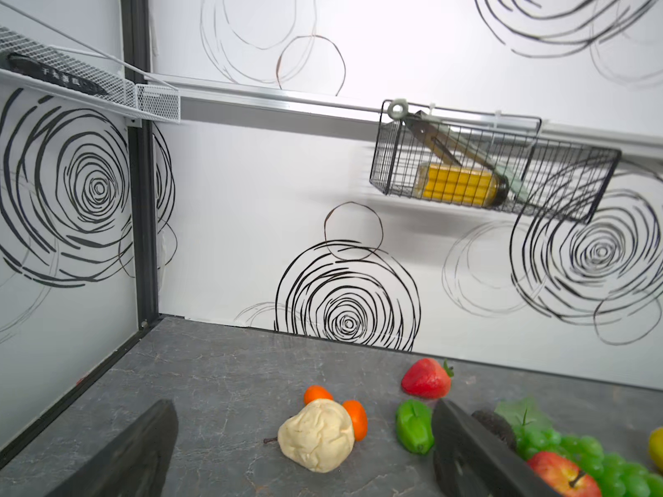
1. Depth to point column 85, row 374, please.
Looks like 41.3 centimeters.
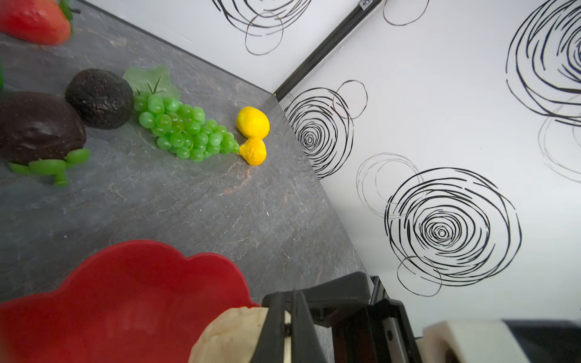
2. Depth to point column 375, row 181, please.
Looks like 67.5 centimeters.
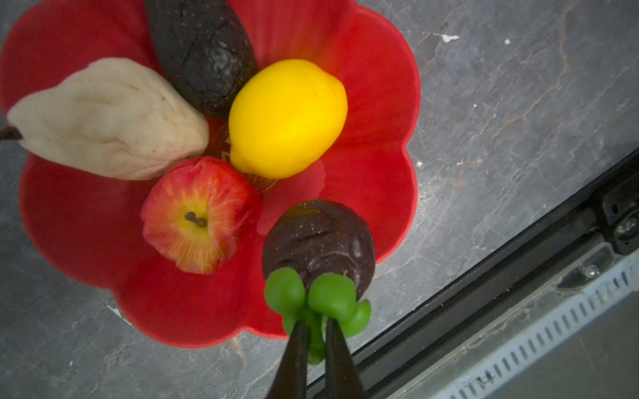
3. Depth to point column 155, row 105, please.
Looks like 12.4 centimeters.
